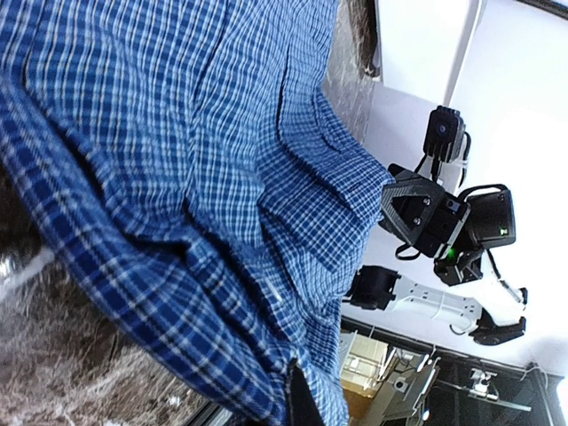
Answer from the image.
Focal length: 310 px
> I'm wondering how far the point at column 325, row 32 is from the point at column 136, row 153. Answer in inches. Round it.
Best guess: 9 in.
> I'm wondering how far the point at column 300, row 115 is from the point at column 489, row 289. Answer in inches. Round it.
Best guess: 16 in.
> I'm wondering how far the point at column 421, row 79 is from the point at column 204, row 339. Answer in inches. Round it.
Best guess: 23 in.
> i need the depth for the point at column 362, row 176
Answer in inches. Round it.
About 9 in from the camera.
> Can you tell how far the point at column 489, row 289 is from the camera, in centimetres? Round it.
39 cm from the camera.
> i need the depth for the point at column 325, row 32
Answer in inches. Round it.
It's 10 in away.
